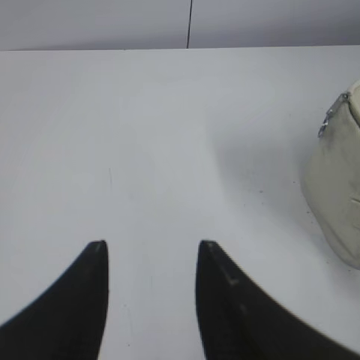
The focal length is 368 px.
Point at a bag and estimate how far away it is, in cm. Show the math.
Pixel: (346, 195)
Edges: (342, 93), (342, 259)
Size in the image = 259 - 93 = 166 px
True size: about 17.6 cm
Distance from the camera = focal length * true size / size in the image = 368 * 17.6 / 166 = 39.0 cm
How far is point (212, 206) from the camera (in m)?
0.45
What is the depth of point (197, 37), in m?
0.70
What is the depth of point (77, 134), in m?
0.54
